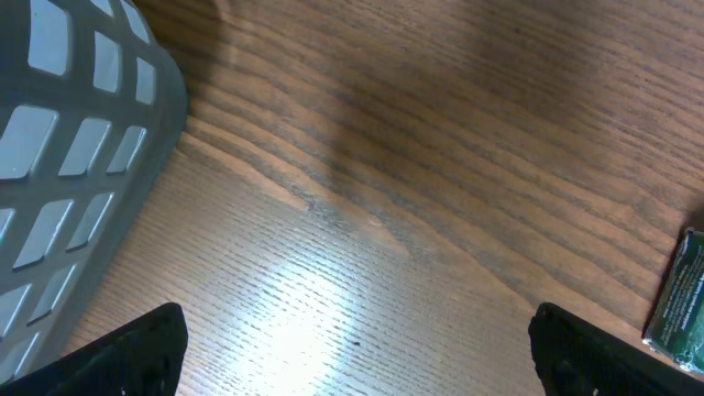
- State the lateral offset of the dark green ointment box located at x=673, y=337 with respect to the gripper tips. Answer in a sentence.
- In the left-right direction, the dark green ointment box located at x=673, y=337 is displaced from the claw by 15.5 centimetres right.
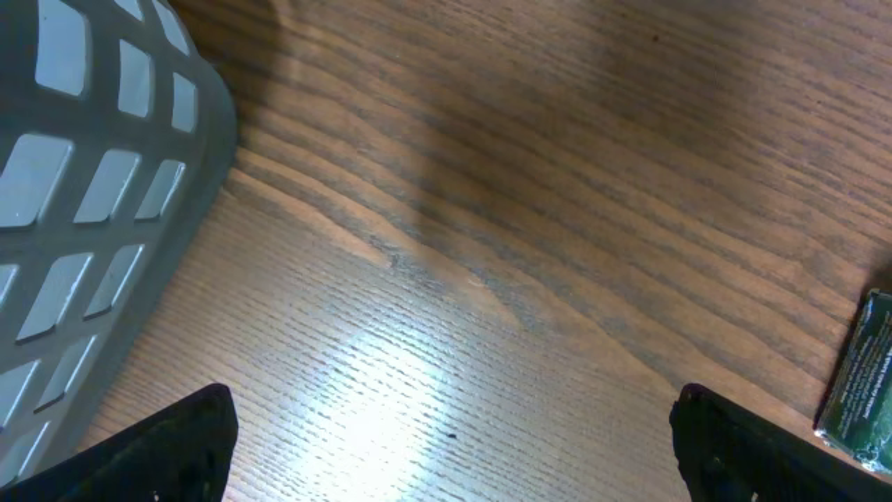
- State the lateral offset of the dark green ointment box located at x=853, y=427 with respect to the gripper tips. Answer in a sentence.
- In the left-right direction, the dark green ointment box located at x=853, y=427 is displaced from the claw by 15.5 centimetres right.
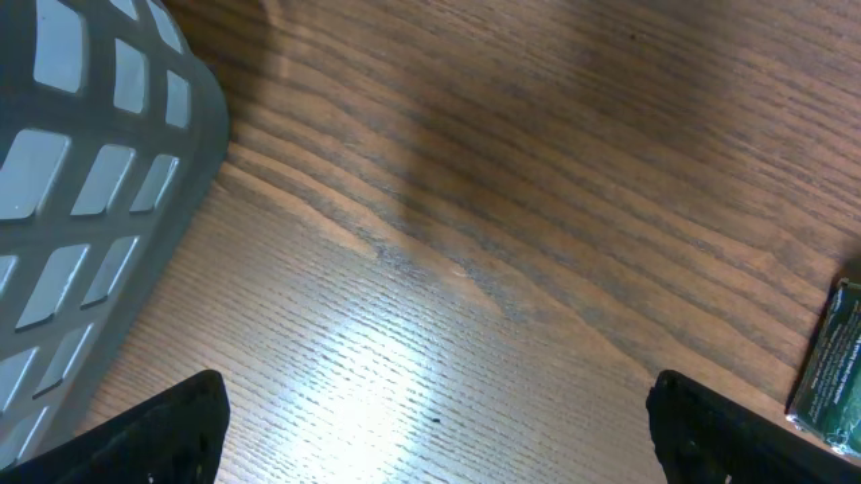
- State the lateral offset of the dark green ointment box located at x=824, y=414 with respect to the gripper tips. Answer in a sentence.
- In the left-right direction, the dark green ointment box located at x=824, y=414 is displaced from the claw by 15.4 centimetres right.
